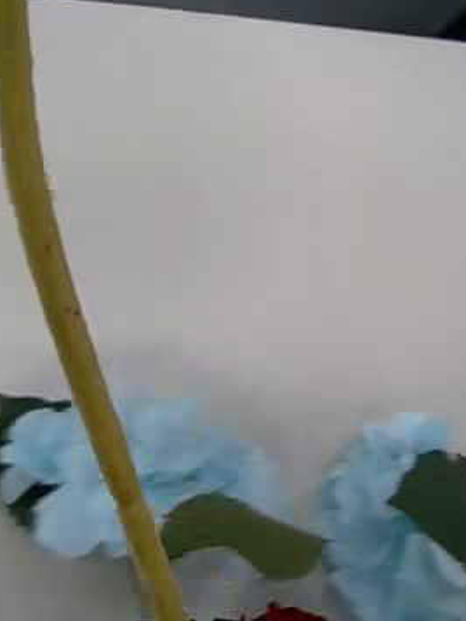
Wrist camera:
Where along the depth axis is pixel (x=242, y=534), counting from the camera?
About 0.329 meters

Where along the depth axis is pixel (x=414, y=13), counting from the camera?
About 1.920 meters

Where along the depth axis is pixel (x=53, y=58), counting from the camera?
About 0.493 meters

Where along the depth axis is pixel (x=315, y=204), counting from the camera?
About 0.559 meters

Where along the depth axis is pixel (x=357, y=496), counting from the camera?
About 0.447 meters

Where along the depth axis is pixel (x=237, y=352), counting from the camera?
About 0.486 meters

